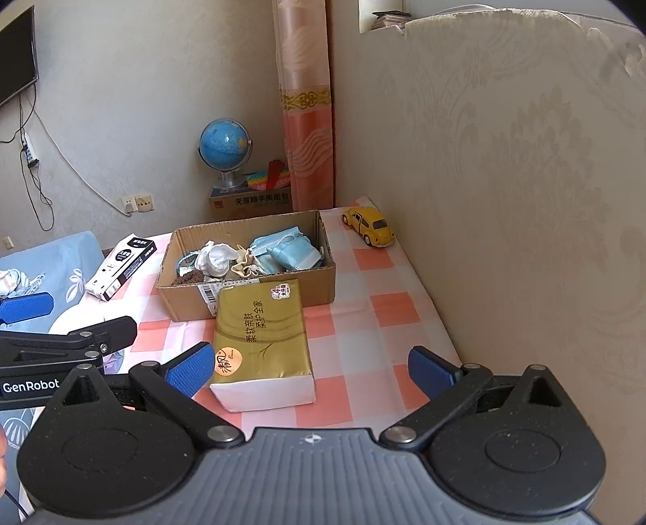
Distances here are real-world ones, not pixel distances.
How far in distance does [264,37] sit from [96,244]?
1.013 m

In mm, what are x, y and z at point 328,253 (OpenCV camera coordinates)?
(18, -30, 377)

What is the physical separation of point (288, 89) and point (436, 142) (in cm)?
61.0

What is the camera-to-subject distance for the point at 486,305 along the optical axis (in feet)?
0.891

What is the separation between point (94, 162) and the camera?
1079 millimetres

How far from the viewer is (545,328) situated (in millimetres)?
186

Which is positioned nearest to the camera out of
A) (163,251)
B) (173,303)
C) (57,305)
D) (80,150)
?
(173,303)

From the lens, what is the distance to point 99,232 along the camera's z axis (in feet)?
4.325

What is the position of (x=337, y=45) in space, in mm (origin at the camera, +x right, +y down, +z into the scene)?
(63, -631, 640)

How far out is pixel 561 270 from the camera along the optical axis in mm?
167

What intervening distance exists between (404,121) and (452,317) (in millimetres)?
287

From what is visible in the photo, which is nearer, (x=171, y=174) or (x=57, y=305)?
(x=57, y=305)

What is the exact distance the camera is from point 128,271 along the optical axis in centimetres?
46.2

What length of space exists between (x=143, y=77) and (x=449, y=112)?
49.72 inches

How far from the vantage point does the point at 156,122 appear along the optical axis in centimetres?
105.7

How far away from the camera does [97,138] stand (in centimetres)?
101.2

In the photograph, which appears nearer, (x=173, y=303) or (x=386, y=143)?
(x=173, y=303)

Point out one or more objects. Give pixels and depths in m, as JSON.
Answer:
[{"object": "cardboard box", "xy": [246, 259], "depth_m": 0.350}, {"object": "yellow toy car", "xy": [369, 231], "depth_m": 0.482}, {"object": "table", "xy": [379, 315], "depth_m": 0.375}, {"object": "gold tissue pack", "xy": [262, 339], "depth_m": 0.282}]
